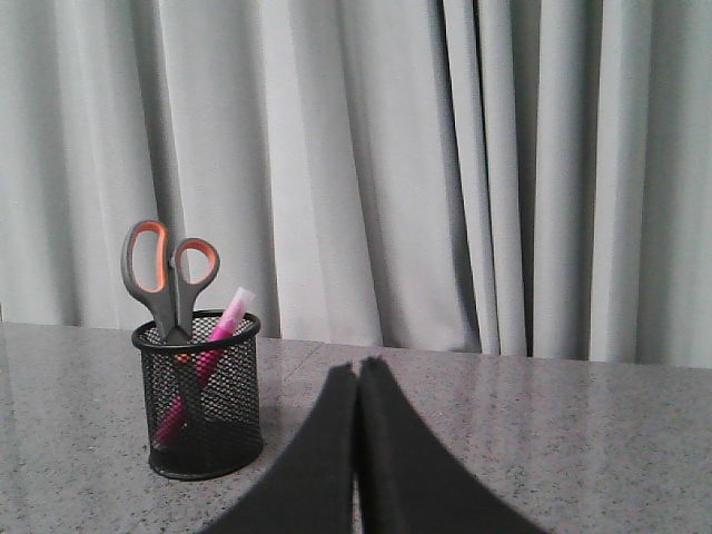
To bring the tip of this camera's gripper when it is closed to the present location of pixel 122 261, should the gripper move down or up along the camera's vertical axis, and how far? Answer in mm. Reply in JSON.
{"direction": "up", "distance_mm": 27}

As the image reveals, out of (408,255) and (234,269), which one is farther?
(234,269)

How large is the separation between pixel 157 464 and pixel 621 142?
503 mm

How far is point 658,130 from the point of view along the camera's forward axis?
56.5cm

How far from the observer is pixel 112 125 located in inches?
26.46

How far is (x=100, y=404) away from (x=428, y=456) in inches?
19.56

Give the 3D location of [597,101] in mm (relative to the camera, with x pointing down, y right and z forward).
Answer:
(-159, 246, 568)

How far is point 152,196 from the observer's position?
2.333 ft

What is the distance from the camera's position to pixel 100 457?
1.324ft

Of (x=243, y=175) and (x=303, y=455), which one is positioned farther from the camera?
(x=243, y=175)

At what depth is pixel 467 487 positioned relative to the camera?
0.225 feet

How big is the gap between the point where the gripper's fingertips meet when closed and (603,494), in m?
0.30

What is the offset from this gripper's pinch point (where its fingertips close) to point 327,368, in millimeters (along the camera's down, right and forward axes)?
(87, -35, 454)

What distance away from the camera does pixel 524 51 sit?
0.58 meters

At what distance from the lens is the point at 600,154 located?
1.839 ft

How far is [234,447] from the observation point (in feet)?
1.27

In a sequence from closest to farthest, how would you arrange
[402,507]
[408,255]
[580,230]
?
[402,507] → [580,230] → [408,255]

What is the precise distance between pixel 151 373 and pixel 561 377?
14.93 inches

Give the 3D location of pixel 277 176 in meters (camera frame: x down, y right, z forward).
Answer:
(-0.095, -0.099, 0.653)

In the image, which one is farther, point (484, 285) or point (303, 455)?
point (484, 285)

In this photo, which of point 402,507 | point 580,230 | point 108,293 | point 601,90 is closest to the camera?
point 402,507

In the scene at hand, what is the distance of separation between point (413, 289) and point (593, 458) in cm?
30.8

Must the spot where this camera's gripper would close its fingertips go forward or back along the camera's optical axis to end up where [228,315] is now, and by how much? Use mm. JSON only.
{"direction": "forward", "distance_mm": 303}

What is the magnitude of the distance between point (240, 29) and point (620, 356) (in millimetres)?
570

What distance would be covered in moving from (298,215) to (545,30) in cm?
33.0

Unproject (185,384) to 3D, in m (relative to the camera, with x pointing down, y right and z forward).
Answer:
(0.087, -0.118, 0.369)

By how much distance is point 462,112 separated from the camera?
58.6 centimetres
